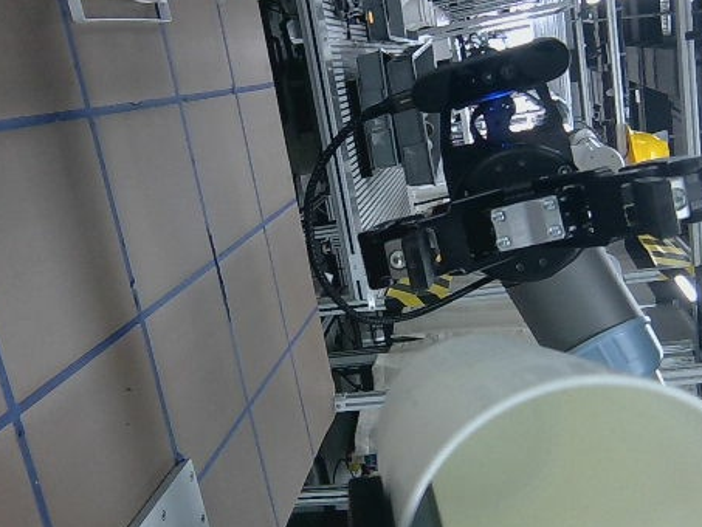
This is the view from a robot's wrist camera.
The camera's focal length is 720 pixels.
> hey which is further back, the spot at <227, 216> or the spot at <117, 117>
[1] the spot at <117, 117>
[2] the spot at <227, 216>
[2]
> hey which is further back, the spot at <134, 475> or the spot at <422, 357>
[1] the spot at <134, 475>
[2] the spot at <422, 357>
[1]
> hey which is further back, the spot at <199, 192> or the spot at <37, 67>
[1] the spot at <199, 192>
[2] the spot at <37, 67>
[1]
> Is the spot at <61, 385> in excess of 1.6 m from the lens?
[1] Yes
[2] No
[2]
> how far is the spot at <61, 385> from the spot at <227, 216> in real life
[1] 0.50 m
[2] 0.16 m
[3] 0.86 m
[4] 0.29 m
[1]
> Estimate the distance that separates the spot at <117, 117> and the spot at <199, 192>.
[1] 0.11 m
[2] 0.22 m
[2]
